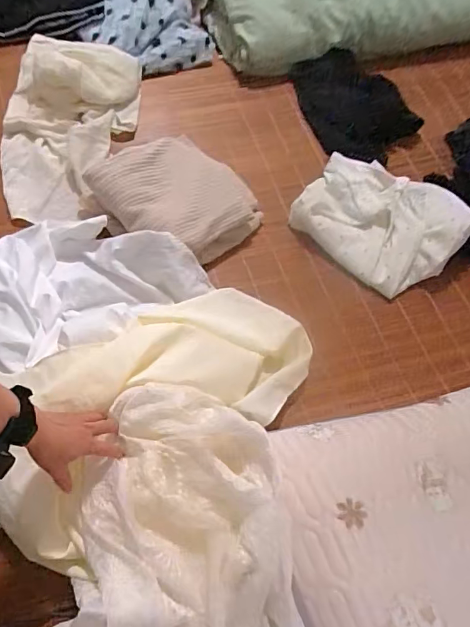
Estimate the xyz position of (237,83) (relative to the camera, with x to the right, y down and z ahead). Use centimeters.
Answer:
(-0.4, -49.4, 107.4)

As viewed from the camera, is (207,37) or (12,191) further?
(207,37)

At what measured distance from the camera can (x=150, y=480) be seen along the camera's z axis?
21.14 inches

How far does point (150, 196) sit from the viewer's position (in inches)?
31.08

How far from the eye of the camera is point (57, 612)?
528 mm

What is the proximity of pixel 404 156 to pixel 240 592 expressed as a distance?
909 millimetres

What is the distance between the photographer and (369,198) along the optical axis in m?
0.910

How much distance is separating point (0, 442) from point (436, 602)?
0.516 m

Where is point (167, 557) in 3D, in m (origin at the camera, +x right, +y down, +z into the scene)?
(-0.080, 0.289, 0.508)

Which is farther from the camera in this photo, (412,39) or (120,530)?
(412,39)

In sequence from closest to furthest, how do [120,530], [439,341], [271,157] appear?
[120,530] → [439,341] → [271,157]

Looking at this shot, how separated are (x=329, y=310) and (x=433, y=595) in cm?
45.1

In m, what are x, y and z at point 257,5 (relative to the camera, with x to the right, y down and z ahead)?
(0.038, -0.647, 1.071)

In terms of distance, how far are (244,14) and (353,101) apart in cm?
30.2

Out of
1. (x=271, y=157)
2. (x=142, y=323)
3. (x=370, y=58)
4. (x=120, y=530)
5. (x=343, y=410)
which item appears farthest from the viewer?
(x=370, y=58)

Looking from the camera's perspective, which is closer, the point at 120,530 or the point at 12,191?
the point at 120,530

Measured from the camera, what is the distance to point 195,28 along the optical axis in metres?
1.090

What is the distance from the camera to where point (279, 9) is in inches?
42.59

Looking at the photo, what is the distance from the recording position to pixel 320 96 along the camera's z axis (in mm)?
1048

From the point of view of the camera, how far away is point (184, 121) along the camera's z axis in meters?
1.001

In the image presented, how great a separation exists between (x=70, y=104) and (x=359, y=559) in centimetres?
93.5

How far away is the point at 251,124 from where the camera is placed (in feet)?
3.361

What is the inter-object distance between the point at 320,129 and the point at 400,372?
0.556 meters
